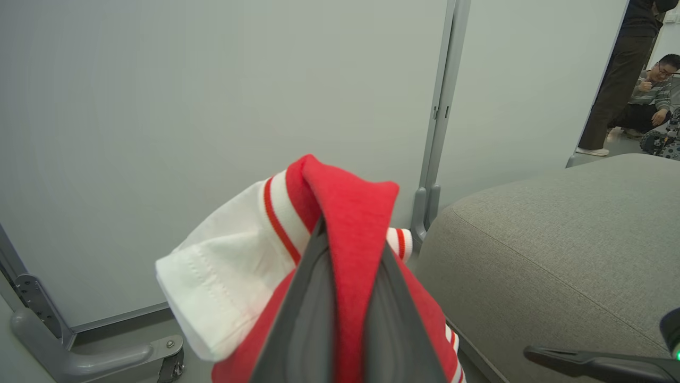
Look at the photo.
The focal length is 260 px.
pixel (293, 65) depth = 52.6 cm
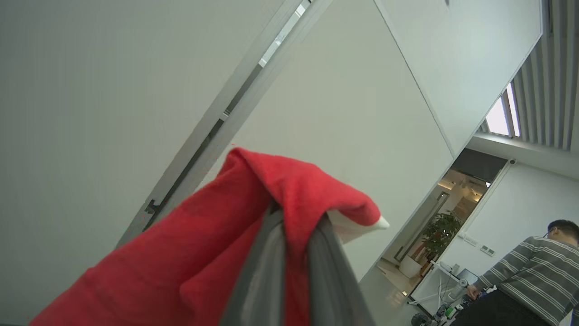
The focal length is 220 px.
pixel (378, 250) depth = 102.2 cm
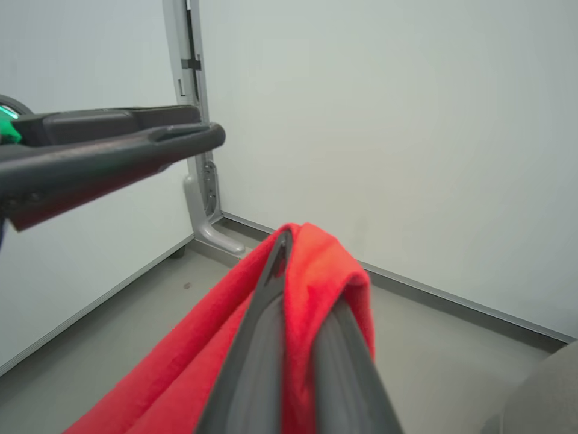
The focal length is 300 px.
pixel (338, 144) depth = 62.8 cm
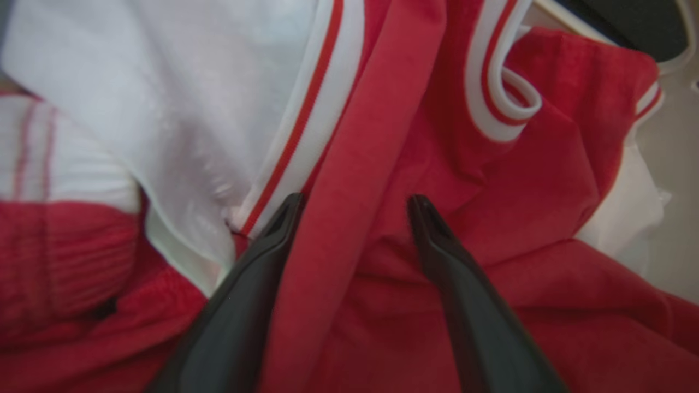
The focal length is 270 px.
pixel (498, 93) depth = 9.1 cm
